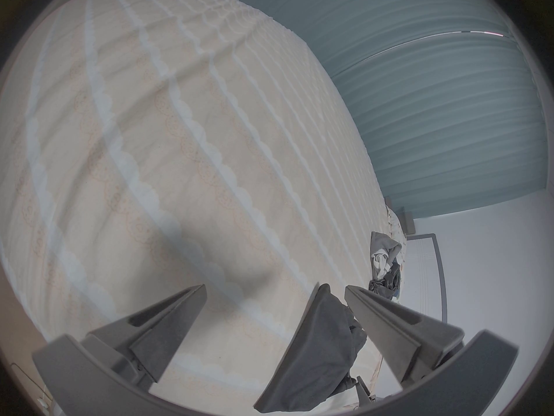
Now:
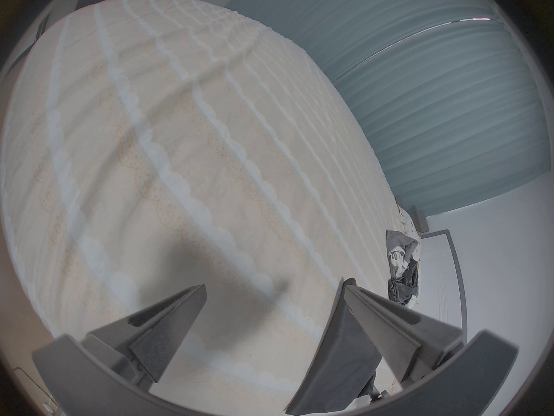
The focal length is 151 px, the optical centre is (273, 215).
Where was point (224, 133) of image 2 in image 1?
[199, 136]
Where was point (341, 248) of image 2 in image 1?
[319, 253]
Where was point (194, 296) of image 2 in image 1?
on the gripper
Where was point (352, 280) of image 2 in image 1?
[327, 285]
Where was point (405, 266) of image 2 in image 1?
[387, 269]
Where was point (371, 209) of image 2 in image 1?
[357, 211]
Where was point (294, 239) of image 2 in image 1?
[268, 247]
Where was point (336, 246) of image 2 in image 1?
[314, 251]
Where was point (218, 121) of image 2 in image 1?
[195, 122]
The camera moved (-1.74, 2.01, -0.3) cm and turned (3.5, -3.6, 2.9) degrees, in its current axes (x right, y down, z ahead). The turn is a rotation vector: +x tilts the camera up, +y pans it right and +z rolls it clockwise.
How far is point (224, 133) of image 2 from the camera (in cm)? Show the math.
In image 1: (199, 136)
Lens distortion: too large to triangulate
Depth by eye ≈ 14.8 cm
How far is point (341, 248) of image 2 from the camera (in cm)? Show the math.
In image 1: (319, 253)
Lens distortion: small
Corrected for the turn = (319, 253) rotated by (-3.5, 3.6, -2.9) degrees = (333, 261)
Parallax in y = 261 − 248 = 13 px
Pixels from centre = 261 − 215 = 46 px
Depth = (focal length × move down − pixels from centre × move ahead) / parallax = (151 × 2.01 − 46 × (-0.3)) / 13 = (303.51 − (-13.8)) / 13 = 317.31 / 13 = 24.4 cm
